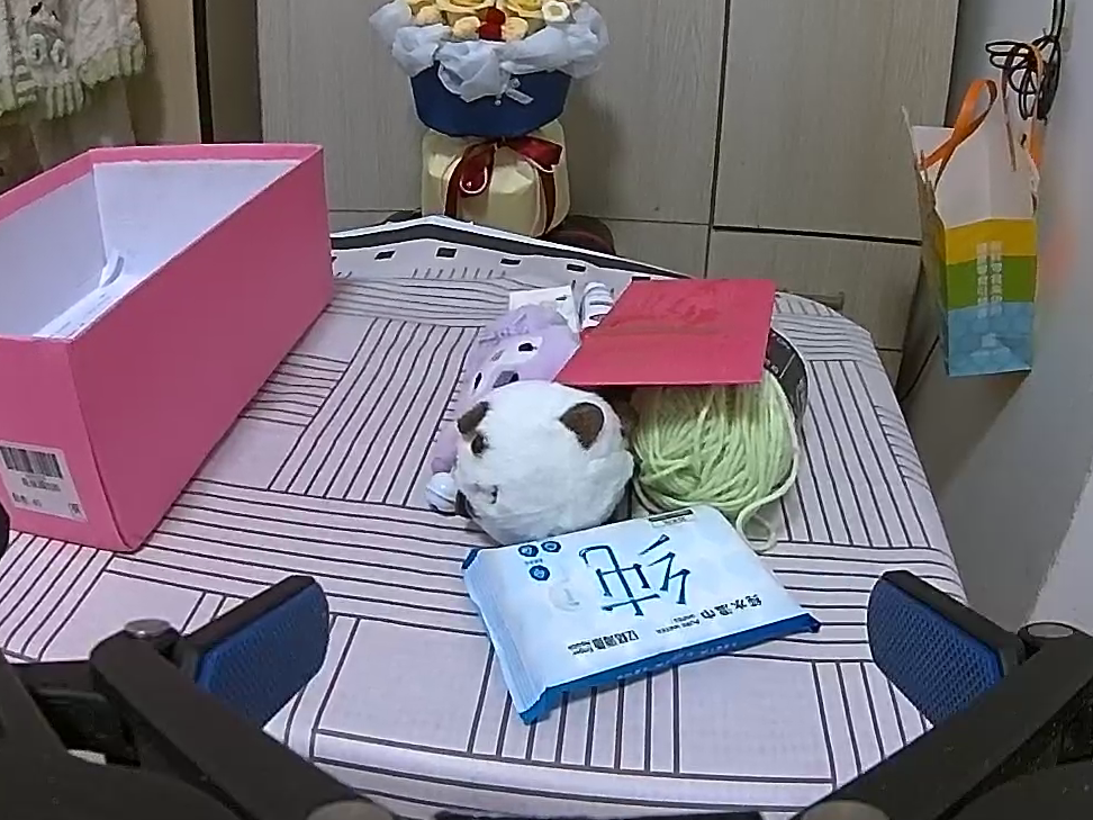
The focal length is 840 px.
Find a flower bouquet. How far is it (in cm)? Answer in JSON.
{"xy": [493, 46], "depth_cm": 89.3}
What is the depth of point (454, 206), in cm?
104.4
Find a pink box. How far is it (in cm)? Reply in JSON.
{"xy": [55, 357], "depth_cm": 28.3}
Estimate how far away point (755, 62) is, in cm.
114.9
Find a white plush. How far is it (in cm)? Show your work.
Pixel: (542, 463)
Endpoints: (451, 478), (623, 438)
Span in the image = sqrt((623 - 451)^2 + (478 - 438)^2) = 177 px
Actual span: about 7.5 cm
Depth = focal length * actual span / span in the image = 840 * 7.5 / 177 = 35.6 cm
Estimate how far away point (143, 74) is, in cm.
127.7
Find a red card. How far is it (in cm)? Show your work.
Pixel: (667, 331)
Endpoints: (582, 335), (768, 330)
Span in the image = sqrt((768 - 582)^2 + (335 - 330)^2) = 186 px
Actual span: about 9.2 cm
Depth = focal length * actual span / span in the image = 840 * 9.2 / 186 = 41.5 cm
